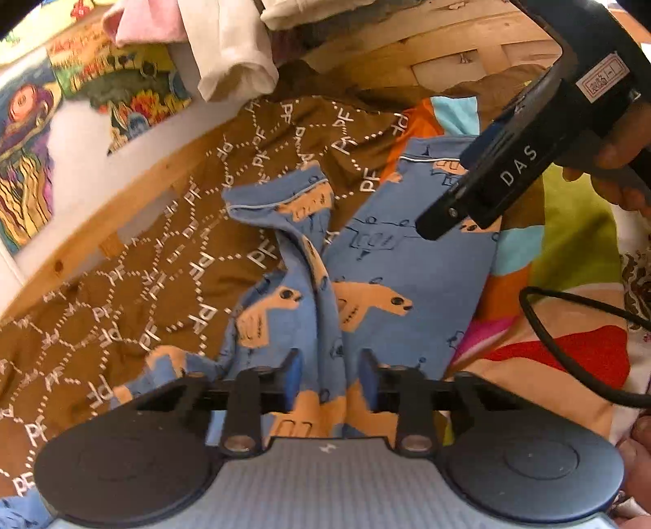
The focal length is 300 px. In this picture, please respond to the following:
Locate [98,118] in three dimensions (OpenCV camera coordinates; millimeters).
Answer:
(-509, -360, 442)

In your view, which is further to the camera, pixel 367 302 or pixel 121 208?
pixel 121 208

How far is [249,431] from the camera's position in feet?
0.21

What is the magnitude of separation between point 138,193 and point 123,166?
0.351 feet

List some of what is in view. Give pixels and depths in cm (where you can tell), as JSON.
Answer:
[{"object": "black cable", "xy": [568, 361]}, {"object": "multicoloured cloth", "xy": [570, 244], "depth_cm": 15.8}, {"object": "brown patterned blanket", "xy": [171, 252], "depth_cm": 33.1}]

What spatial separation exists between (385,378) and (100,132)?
2.381 feet

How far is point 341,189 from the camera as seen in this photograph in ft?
1.10

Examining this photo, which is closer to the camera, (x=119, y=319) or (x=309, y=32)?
(x=119, y=319)

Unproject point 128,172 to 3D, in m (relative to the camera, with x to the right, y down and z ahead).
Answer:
(-0.439, -0.239, 0.520)

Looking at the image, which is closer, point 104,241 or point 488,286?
point 488,286

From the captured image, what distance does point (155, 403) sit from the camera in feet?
0.24

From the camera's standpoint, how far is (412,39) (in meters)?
0.42

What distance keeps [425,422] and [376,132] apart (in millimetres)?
353

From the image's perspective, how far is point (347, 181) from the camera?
0.34m

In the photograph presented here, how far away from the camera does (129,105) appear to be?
484mm

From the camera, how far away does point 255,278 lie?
0.921ft

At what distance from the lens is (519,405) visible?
66mm

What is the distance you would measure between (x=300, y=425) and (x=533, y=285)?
0.17 m
